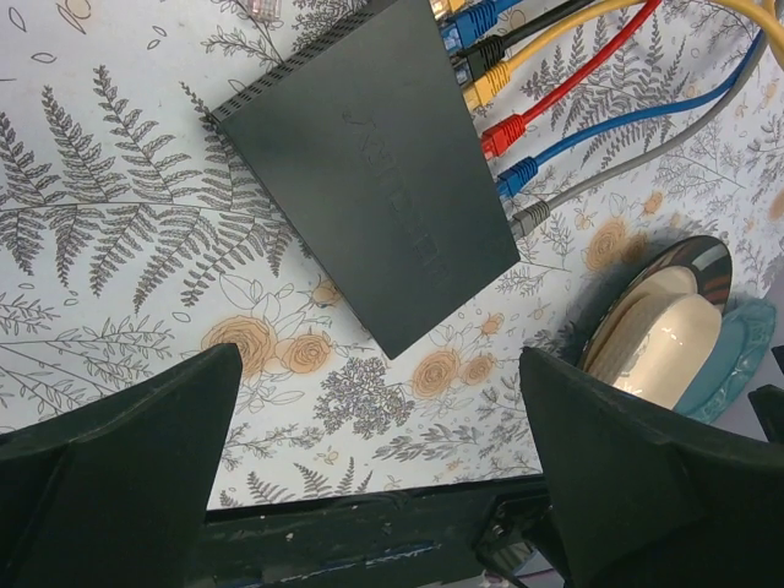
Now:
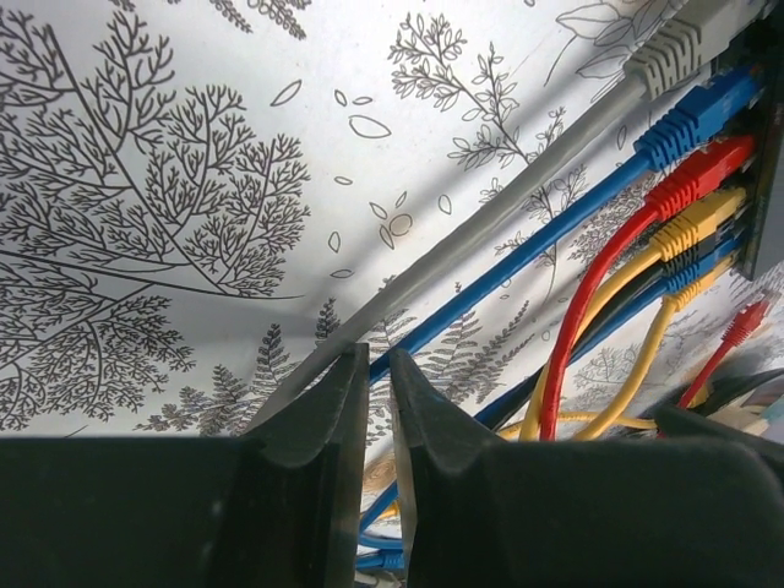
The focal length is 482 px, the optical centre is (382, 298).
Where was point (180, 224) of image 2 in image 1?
out of view
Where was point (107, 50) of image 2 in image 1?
out of view
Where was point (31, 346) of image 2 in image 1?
out of view
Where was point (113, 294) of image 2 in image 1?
out of view
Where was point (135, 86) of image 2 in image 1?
out of view
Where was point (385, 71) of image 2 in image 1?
out of view
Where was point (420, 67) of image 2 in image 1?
out of view
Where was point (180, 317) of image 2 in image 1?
out of view
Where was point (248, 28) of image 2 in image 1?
out of view
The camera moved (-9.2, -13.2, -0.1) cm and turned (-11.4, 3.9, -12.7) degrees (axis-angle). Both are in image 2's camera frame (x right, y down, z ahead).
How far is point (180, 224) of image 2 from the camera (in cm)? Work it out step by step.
Match in image 1: out of view, so can't triangulate
Depth: about 10.5 cm
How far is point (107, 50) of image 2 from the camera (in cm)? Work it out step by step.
Match in image 1: out of view, so can't triangulate
Depth: about 7.8 cm
